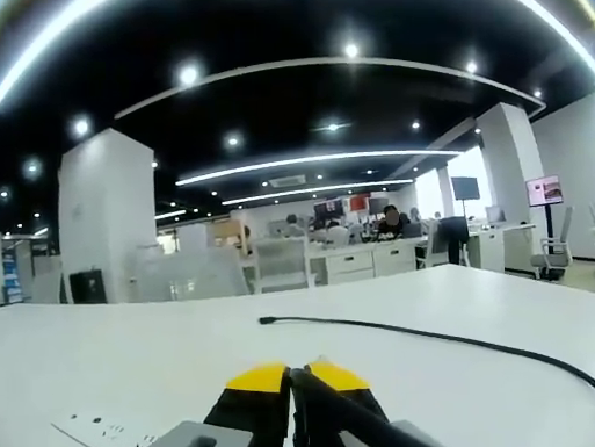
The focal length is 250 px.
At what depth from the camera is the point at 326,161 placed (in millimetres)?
4992

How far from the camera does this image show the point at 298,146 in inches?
192.29

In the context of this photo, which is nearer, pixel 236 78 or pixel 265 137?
pixel 236 78

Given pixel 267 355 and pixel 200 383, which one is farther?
pixel 267 355

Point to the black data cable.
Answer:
[465,339]

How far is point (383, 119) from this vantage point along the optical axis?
3.967m

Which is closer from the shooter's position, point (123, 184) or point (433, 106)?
point (123, 184)

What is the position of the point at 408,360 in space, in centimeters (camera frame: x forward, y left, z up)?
(22.4, -12.7, -15.1)

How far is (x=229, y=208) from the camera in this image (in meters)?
5.485

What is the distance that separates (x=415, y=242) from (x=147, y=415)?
7.447 feet

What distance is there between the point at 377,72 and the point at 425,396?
3454 millimetres

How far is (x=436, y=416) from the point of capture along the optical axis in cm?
12.3

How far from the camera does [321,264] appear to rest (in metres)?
2.101

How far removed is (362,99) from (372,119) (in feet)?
2.317

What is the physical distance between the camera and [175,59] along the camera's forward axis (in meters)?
1.957

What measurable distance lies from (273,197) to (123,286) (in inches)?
152.04

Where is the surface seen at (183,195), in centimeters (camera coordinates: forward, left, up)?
(508.3, 254.0, 66.3)

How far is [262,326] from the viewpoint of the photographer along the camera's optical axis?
42.1 centimetres
